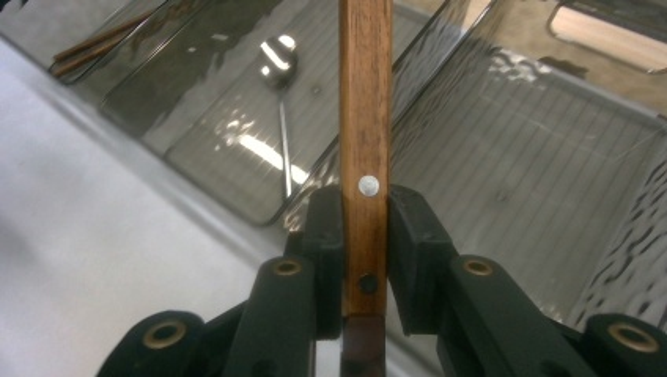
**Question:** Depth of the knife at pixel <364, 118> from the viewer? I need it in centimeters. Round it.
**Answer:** About 8 centimeters.

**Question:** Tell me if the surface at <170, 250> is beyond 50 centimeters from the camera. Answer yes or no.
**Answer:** no

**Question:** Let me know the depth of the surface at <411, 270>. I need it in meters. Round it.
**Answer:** Somewhere near 0.07 meters.

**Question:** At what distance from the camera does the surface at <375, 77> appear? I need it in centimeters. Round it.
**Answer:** Around 8 centimeters.

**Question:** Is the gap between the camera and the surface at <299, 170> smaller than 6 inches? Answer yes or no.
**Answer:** no

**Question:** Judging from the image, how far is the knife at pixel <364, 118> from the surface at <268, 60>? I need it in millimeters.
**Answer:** I'd say 245 millimeters.

